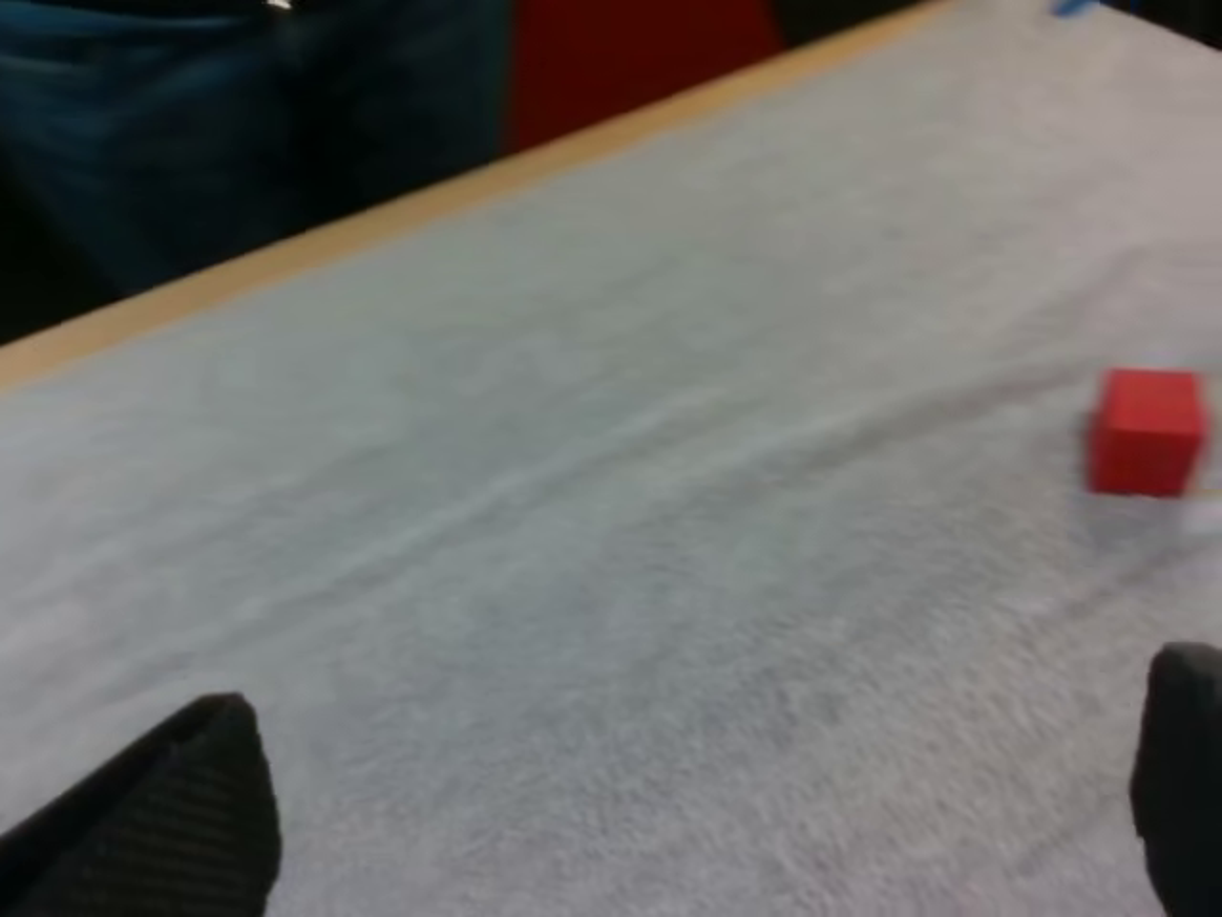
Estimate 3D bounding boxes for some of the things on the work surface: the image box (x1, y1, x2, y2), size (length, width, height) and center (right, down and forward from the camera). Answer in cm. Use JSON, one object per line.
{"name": "red cube", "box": [1088, 369, 1209, 497], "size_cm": [4.1, 3.8, 3.5], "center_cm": [22.1, -0.9, 48.4]}

